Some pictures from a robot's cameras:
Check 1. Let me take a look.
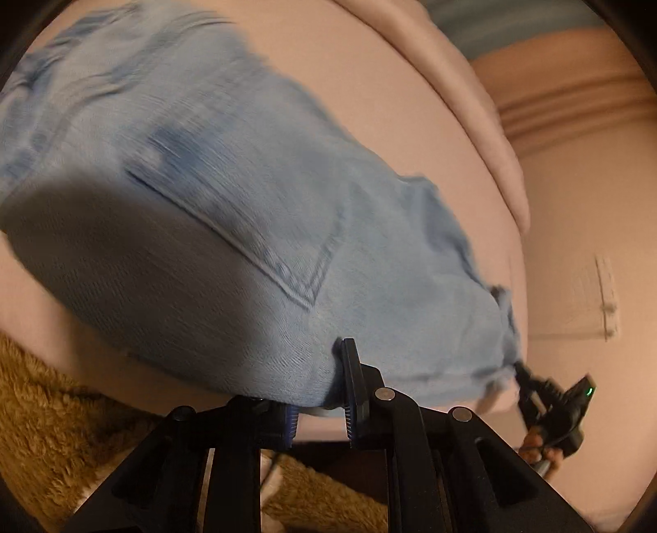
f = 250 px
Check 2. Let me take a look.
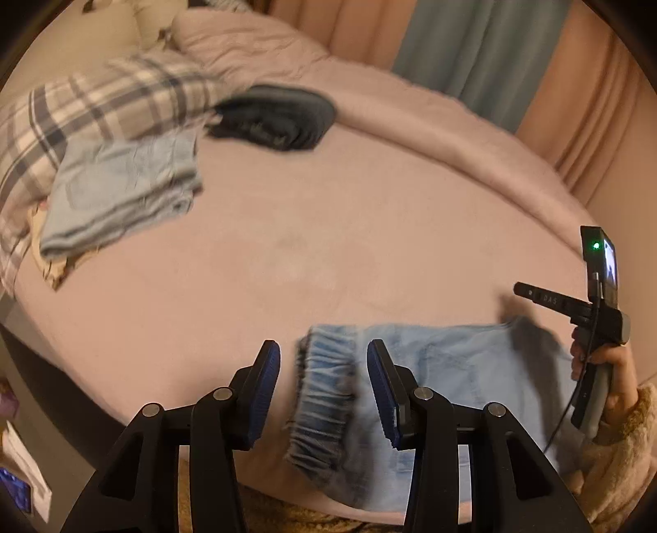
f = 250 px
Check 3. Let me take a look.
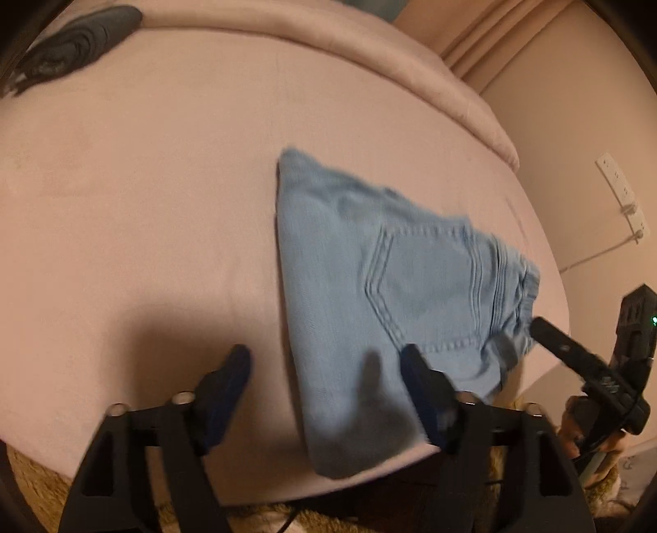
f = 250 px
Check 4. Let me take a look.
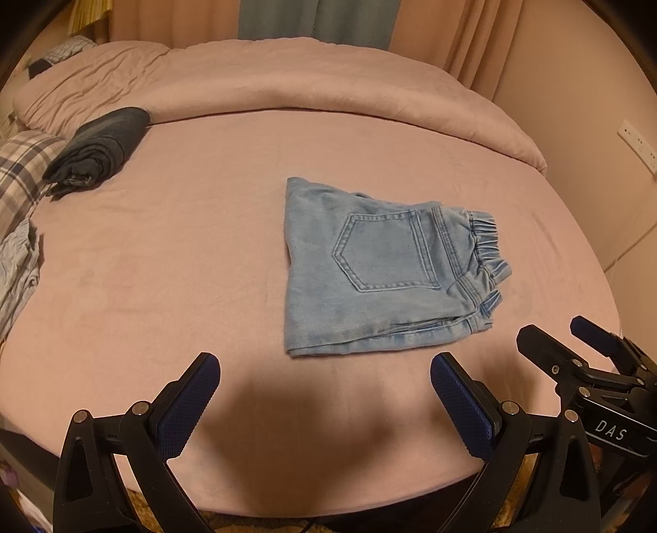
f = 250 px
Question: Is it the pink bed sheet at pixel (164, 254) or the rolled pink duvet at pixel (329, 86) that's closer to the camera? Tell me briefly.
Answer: The pink bed sheet is in front.

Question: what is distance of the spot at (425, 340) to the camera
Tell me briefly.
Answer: Its depth is about 22.1cm.

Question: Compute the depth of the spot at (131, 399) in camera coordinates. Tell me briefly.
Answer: Depth: 16.4cm.

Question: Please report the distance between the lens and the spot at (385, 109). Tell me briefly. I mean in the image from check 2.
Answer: About 49.8cm.

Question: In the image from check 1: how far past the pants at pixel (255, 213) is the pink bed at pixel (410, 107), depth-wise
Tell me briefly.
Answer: by 20.6cm

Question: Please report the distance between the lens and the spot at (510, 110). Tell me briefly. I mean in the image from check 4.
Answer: Around 85.4cm.

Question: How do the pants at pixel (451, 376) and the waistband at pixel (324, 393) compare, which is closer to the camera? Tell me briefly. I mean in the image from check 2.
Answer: Should be the waistband.

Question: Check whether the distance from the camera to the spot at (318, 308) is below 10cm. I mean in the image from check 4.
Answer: no

